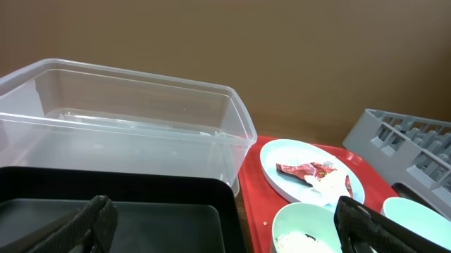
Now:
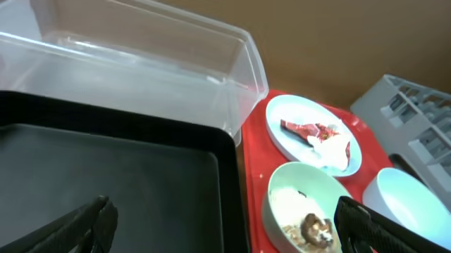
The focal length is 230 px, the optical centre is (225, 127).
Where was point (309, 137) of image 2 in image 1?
[306, 177]
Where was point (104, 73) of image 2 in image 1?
[102, 139]
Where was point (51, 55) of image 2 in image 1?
[53, 129]
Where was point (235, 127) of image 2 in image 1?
[231, 177]
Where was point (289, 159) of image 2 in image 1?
[290, 202]
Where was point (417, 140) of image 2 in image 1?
[414, 166]
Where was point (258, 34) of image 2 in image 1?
[243, 88]
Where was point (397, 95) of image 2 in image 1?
[382, 125]
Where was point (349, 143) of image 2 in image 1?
[347, 177]
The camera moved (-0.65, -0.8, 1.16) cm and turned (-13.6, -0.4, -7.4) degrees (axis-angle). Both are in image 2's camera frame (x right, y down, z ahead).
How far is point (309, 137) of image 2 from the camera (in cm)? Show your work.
In image 1: (306, 177)
Lens distortion: small
Corrected for the turn = (306, 177) rotated by (13.6, 0.4, 7.4) degrees = (302, 132)
Disparity in x = 302 - 309 = -7 px, too small to triangulate
Depth by eye ≈ 37.0 cm
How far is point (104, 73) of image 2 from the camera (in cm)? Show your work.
In image 1: (102, 139)
Lens distortion: small
Corrected for the turn = (102, 139) rotated by (13.6, 0.4, 7.4) degrees = (104, 68)
Disparity in y = 68 - 73 = -5 px, too small to triangulate
Depth by eye ≈ 22.9 cm
